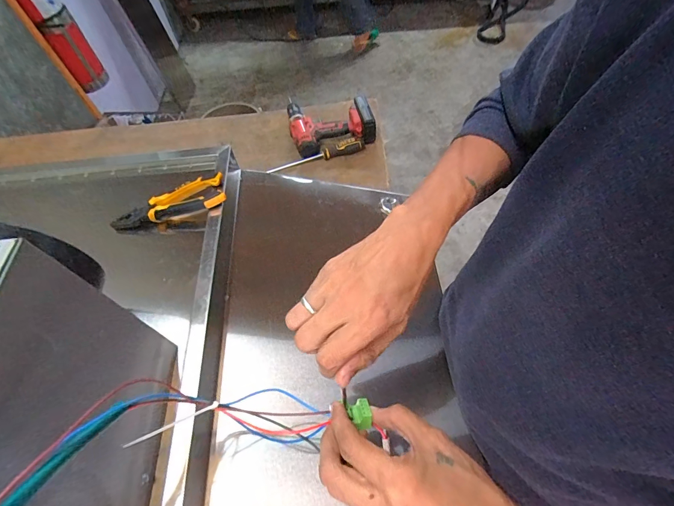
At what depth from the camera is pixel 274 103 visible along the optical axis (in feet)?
7.093

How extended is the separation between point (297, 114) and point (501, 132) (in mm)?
656

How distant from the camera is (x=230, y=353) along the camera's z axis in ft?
1.478

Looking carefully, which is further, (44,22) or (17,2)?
(44,22)

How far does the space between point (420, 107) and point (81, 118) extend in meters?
1.673

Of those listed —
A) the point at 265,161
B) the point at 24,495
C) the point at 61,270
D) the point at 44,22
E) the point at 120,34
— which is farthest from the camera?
the point at 120,34

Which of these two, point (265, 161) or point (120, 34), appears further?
point (120, 34)

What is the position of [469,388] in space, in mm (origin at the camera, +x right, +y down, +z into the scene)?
(155, 158, 416)

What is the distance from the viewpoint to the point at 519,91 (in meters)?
0.354

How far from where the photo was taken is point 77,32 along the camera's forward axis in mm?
1428

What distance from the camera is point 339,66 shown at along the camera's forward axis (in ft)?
7.526

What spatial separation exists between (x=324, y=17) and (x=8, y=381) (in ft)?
9.234

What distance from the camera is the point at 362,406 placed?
327 mm

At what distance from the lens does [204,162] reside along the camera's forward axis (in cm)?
55.8

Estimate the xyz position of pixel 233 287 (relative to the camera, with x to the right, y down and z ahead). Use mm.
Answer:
(-146, 49, 501)

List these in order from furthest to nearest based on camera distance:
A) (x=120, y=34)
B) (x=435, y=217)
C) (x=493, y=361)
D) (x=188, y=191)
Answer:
1. (x=120, y=34)
2. (x=188, y=191)
3. (x=493, y=361)
4. (x=435, y=217)

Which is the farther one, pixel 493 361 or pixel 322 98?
pixel 322 98

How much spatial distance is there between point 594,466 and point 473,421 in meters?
0.144

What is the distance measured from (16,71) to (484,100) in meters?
1.393

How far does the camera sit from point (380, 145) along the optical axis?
2.972 feet

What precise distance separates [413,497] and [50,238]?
37.1 centimetres

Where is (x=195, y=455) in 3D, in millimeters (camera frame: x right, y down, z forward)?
(-157, 225, 395)

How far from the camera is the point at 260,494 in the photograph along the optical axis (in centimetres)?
37.8
